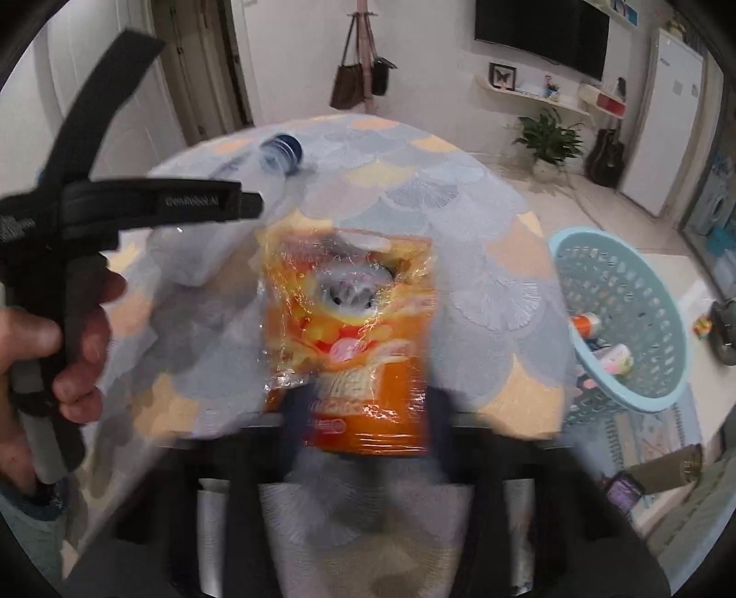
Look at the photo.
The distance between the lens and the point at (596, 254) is 32 centimeters.
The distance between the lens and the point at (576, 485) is 5 centimeters.
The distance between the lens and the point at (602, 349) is 35 centimeters.
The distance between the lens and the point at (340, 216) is 20 centimeters.
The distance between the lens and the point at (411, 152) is 25 centimeters.
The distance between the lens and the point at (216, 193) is 11 centimeters.
